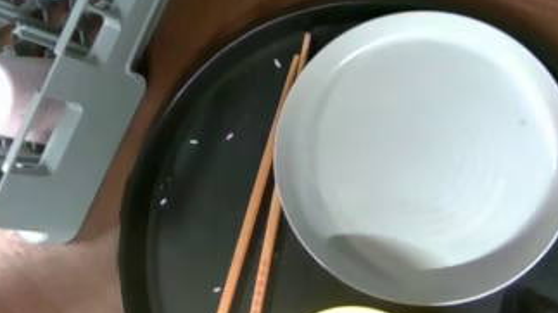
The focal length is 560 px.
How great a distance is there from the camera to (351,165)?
39.9 cm

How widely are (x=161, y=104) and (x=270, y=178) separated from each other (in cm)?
10.7

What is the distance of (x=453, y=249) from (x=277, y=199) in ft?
0.402

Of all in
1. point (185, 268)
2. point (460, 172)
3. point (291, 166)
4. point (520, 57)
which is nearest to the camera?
point (520, 57)

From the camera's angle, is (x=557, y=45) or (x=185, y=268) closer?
(x=557, y=45)

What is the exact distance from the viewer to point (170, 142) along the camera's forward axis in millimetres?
450

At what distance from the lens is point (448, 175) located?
14.78 inches

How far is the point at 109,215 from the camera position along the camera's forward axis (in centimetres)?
47.9

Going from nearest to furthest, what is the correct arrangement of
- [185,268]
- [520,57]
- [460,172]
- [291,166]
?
[520,57] → [460,172] → [291,166] → [185,268]

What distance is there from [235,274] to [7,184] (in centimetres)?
17.9

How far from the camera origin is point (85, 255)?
1.592ft

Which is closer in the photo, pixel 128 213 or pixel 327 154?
pixel 327 154

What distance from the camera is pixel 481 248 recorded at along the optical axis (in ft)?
1.200

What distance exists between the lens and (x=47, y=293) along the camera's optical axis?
497mm

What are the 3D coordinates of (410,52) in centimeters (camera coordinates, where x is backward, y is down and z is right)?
(-38.5, -7.1, 8.8)

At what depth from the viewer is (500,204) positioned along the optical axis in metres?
0.363

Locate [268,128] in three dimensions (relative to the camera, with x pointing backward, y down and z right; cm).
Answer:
(-42.4, -2.1, -0.9)

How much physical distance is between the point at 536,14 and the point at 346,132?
0.467ft

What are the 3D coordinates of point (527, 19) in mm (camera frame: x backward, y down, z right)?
(-368, -88, 158)

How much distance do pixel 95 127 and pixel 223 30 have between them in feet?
0.428

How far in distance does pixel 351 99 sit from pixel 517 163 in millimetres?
112

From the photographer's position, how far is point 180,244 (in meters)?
0.444
